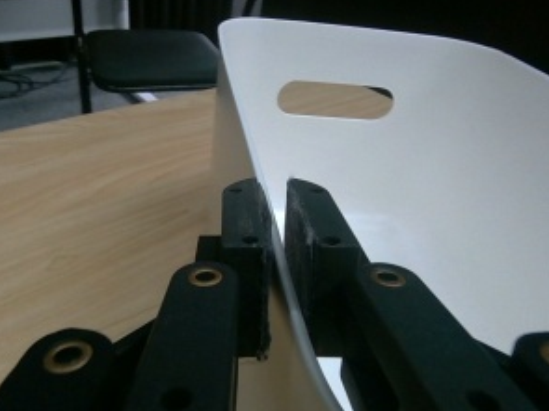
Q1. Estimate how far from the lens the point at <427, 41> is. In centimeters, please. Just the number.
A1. 28.8

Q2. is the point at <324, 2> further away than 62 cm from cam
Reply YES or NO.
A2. YES.

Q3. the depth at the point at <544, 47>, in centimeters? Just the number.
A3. 78.9

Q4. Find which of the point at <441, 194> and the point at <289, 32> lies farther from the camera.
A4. point at <441, 194>

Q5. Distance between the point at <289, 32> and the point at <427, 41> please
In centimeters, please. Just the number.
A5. 9.8

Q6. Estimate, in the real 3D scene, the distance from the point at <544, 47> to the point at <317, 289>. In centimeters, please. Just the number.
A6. 91.2

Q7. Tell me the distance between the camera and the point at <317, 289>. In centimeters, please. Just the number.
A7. 8.0

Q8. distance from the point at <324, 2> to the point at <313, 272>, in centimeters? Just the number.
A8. 134.4

